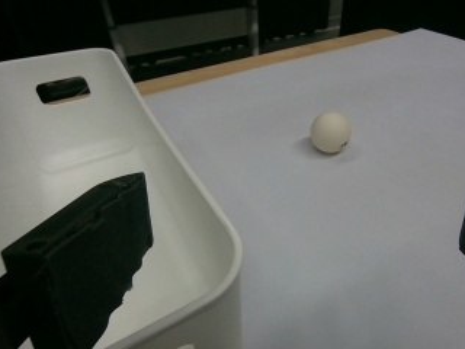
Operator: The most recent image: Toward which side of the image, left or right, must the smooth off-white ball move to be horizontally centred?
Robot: left
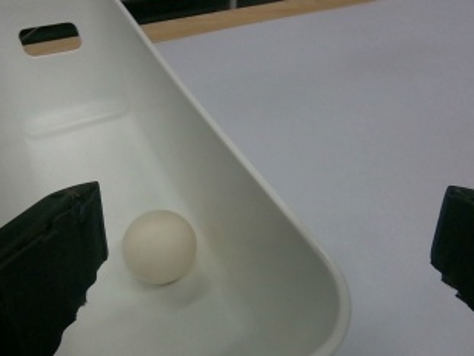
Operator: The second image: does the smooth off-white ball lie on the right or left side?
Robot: left
